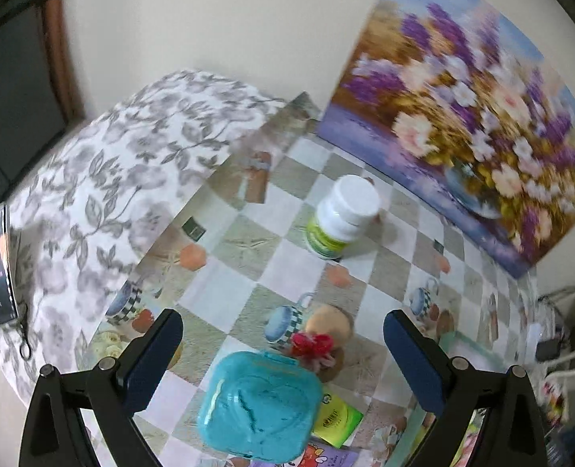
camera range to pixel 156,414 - 6.7 inches
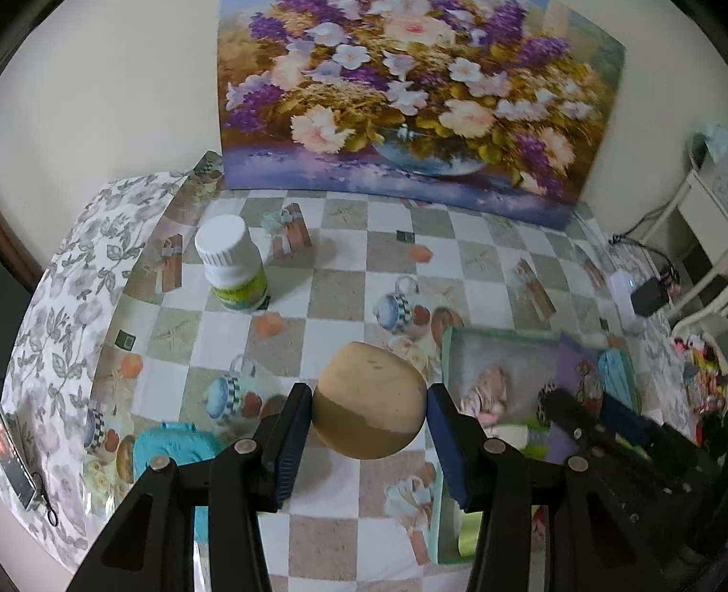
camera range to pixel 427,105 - 13.1 inches
